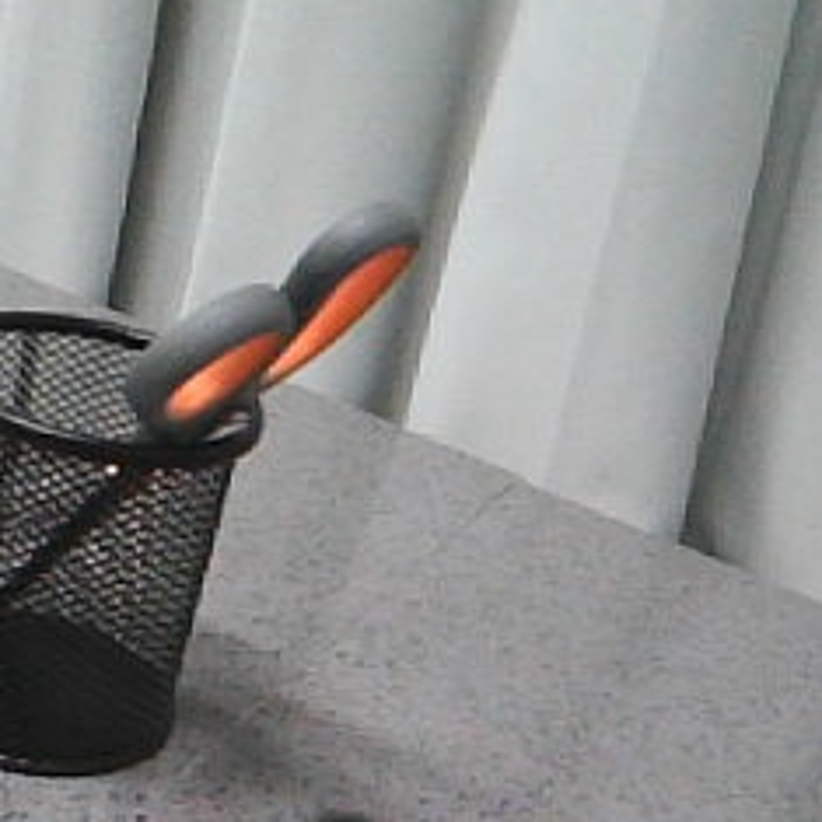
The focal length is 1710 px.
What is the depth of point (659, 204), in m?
0.670
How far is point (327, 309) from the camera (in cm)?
38.8
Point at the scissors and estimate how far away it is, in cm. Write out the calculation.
Position in the image: (253, 334)
Opposite edges: (136, 414), (417, 223)
Size in pixels = √((417 − 136)² + (414 − 223)²) = 340 px
True size ≈ 7.7 cm
Depth = focal length × true size ÷ size in pixels = 1710 × 7.7 ÷ 340 = 38.7 cm
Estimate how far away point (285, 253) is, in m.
0.754
